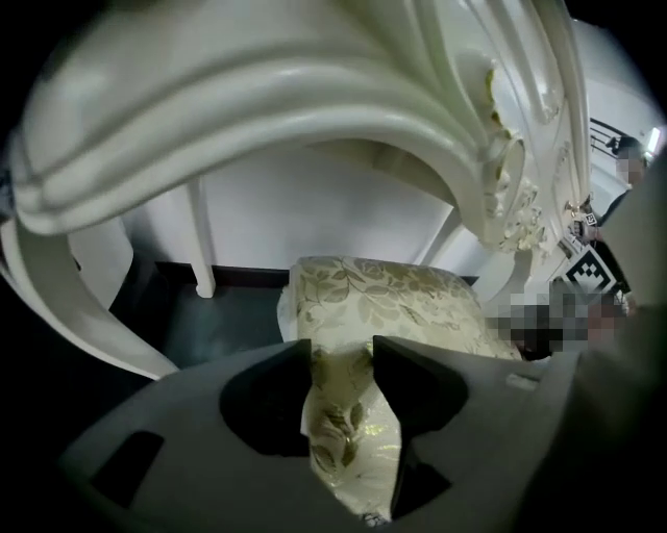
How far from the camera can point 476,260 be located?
0.945 metres

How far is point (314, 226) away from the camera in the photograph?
49.8cm

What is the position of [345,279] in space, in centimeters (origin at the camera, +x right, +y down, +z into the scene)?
(0.6, 1.5, 13.4)

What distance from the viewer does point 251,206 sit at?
398mm

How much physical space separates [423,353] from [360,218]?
0.500 meters

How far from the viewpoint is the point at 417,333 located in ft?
0.393

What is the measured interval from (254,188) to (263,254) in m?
0.226

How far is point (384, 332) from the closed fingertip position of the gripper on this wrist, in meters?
0.028

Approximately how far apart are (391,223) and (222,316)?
695 millimetres

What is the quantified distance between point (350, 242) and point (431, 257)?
39.0 cm

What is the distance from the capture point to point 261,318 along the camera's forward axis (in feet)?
1.647

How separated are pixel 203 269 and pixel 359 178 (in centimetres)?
54.9

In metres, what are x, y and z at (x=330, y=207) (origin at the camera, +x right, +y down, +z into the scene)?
(-0.024, -0.169, 0.470)

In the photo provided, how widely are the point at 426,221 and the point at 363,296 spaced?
62.5 cm

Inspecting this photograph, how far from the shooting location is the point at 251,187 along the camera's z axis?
1.196 ft

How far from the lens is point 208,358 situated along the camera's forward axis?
13.22 inches

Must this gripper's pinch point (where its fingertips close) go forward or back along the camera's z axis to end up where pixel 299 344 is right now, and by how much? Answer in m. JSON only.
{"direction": "back", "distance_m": 0.028}

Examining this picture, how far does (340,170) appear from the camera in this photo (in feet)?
1.308

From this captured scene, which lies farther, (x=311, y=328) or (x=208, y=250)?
(x=208, y=250)

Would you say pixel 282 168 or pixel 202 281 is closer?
pixel 282 168

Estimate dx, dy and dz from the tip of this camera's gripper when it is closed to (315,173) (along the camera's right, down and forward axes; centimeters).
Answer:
(-7.1, -29.4, 27.9)

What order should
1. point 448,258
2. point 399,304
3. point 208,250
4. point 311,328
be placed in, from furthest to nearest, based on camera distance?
point 448,258 → point 208,250 → point 399,304 → point 311,328

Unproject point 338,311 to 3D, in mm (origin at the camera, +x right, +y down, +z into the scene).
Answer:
(0, 38, 116)

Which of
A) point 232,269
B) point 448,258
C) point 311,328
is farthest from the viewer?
point 448,258

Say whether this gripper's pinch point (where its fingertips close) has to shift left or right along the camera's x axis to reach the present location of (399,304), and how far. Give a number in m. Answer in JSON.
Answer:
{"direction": "right", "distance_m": 0.046}

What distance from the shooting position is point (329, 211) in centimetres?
47.8

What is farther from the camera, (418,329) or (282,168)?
(282,168)
